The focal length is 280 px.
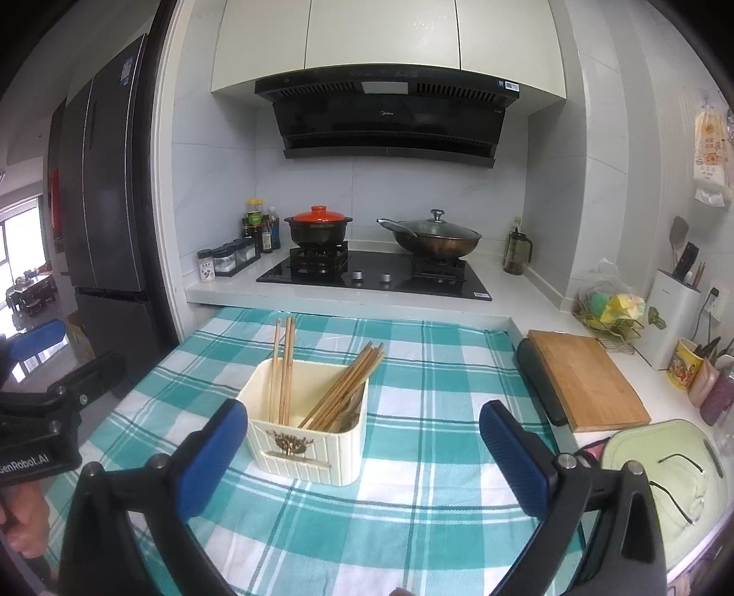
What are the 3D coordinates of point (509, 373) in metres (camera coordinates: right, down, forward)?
(0.334, 0.128, 0.570)

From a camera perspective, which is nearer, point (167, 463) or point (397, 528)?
point (167, 463)

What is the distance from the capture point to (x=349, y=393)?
0.368 m

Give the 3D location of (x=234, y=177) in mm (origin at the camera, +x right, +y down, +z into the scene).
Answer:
(-539, -591, 1001)

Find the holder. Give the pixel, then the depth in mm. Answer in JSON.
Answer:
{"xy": [305, 452], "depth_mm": 308}

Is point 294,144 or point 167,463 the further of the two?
point 294,144

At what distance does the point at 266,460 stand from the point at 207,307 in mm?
695

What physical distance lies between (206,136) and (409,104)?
745 millimetres

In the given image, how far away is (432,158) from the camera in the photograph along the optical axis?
0.977 meters

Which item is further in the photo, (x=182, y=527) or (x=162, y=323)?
(x=162, y=323)

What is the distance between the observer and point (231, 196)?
1.013 meters

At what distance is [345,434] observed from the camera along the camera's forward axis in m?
0.289

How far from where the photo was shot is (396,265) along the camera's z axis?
40.73 inches

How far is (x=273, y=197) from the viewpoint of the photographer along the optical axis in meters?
1.211

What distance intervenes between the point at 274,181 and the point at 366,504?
1304 millimetres

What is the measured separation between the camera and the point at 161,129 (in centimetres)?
53.2

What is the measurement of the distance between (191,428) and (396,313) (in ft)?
1.847

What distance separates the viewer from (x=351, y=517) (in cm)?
29.8
